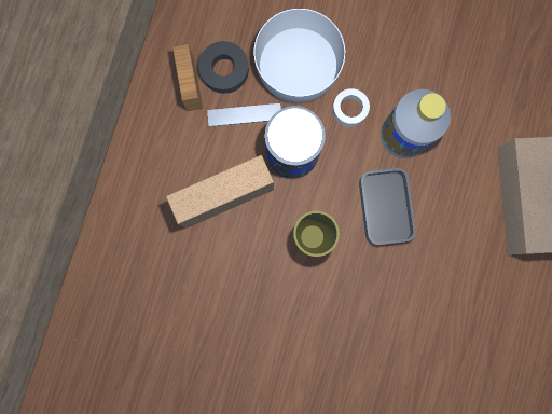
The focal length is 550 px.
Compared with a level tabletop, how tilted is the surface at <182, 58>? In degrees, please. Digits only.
0
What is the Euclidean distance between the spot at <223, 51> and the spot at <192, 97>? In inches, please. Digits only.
4
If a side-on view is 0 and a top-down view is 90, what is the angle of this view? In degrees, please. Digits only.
84
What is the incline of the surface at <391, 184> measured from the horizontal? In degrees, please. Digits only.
0
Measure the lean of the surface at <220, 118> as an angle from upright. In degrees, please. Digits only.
90
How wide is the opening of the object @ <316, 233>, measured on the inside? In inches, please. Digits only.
2
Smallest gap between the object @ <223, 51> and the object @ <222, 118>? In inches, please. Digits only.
1
